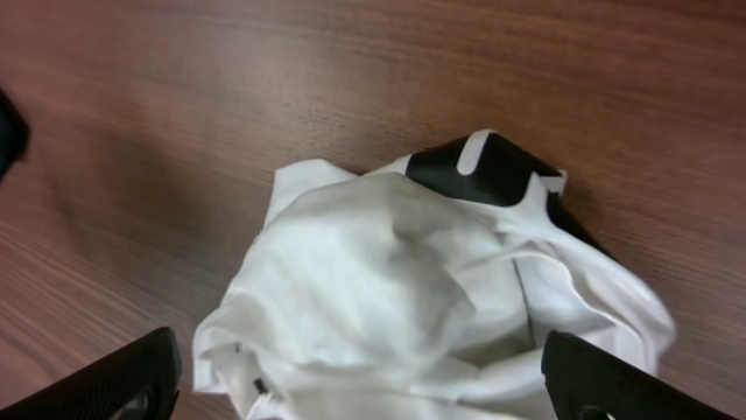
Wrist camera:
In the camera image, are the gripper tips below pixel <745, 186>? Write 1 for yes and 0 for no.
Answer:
1
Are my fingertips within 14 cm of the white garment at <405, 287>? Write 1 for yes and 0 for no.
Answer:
1
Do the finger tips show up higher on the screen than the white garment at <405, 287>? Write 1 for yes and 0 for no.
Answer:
0
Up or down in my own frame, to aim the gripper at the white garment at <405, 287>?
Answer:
down
